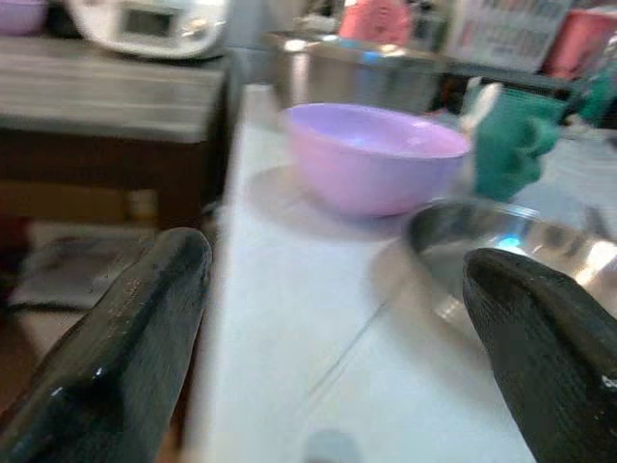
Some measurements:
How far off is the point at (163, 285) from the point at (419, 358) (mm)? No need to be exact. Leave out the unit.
157
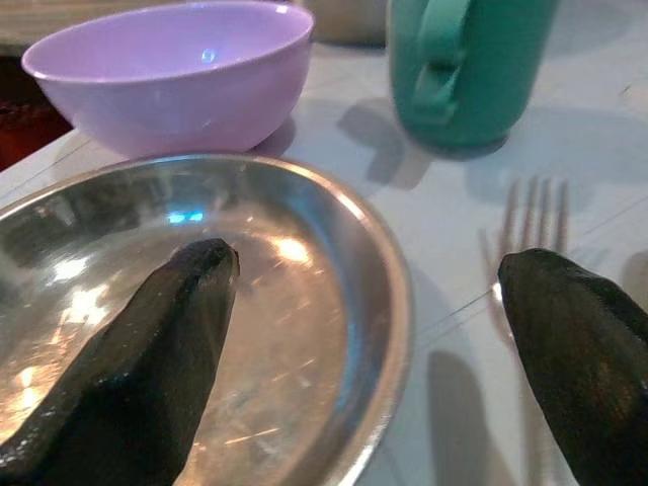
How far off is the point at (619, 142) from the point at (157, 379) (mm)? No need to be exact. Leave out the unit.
251
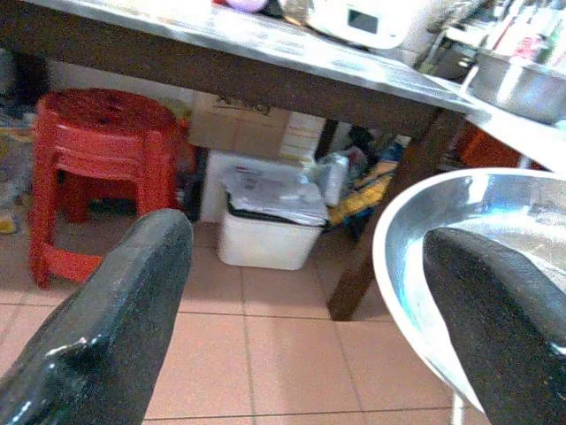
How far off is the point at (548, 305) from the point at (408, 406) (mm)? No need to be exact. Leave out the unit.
1020
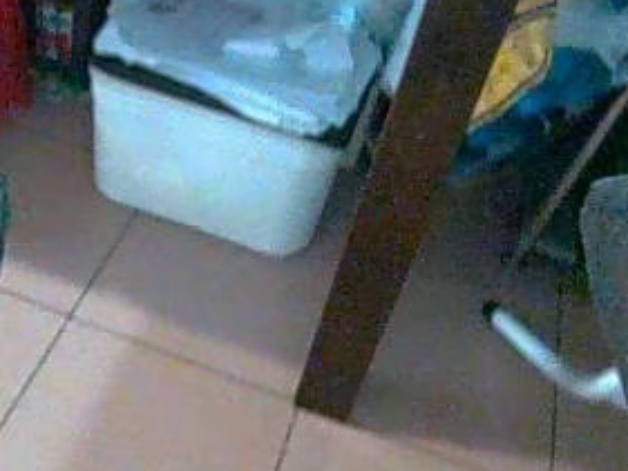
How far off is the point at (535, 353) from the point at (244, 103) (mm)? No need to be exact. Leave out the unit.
412
